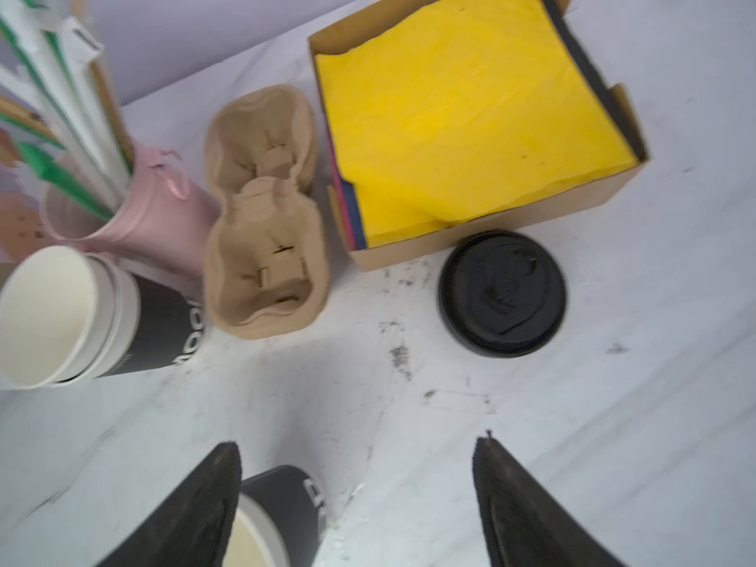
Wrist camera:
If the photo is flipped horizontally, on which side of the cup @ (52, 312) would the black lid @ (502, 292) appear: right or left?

left

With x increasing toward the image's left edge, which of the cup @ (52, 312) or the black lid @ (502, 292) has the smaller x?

the black lid

